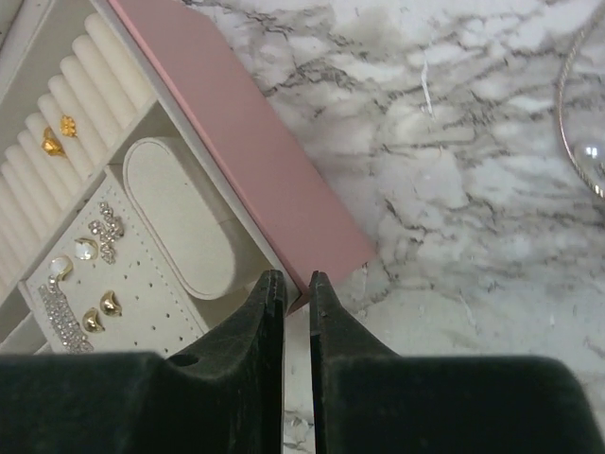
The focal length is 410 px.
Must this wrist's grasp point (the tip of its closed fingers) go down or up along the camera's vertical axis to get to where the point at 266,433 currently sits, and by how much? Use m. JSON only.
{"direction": "down", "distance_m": 0.018}

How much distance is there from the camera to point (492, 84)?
7.07 inches

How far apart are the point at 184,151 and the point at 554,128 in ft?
0.506

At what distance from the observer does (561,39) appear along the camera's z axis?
0.165 meters

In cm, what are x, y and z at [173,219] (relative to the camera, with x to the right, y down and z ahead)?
(-5.0, -0.3, 16.0)

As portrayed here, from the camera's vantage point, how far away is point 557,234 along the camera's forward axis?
17.7 centimetres

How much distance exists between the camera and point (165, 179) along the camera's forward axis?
0.523 ft

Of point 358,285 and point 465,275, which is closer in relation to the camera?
point 465,275

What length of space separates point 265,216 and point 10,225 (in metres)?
0.170

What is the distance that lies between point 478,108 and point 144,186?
0.149 m

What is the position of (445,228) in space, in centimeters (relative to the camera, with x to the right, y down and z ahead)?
(7.0, 0.1, 19.9)

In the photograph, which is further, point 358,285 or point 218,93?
point 358,285

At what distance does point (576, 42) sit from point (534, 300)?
0.367 ft

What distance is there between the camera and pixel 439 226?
0.200 metres

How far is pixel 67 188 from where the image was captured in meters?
0.209

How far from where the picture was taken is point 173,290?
0.567 feet

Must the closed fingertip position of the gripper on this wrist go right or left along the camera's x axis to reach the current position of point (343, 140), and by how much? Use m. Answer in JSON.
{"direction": "right", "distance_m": 0.023}

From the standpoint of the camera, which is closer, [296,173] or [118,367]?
[118,367]

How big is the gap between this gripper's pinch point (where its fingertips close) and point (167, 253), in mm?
55

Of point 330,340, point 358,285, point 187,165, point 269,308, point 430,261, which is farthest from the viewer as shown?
point 358,285

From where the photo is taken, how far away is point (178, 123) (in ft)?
0.507

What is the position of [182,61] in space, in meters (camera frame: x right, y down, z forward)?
(-0.051, -0.071, 0.177)

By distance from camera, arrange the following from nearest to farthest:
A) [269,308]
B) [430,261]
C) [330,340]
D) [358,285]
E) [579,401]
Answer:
1. [579,401]
2. [330,340]
3. [269,308]
4. [430,261]
5. [358,285]

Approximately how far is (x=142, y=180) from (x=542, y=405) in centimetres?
16.1

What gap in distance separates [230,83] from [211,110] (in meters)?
0.036

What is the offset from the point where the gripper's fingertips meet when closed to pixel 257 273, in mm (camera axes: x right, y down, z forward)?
(-16, -2, 5)

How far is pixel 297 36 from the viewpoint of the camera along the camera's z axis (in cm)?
21.9
